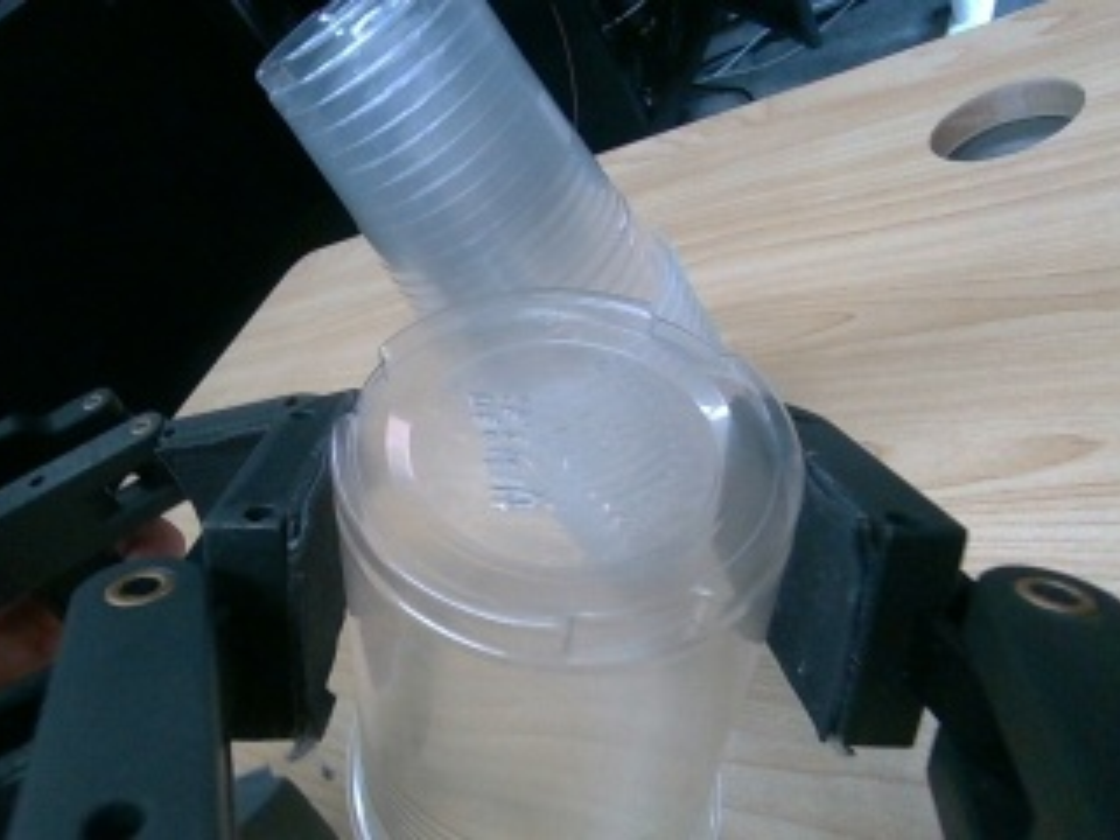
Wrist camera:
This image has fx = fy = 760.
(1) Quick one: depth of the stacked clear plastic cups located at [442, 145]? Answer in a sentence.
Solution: The stacked clear plastic cups located at [442, 145] sits about 16cm away.
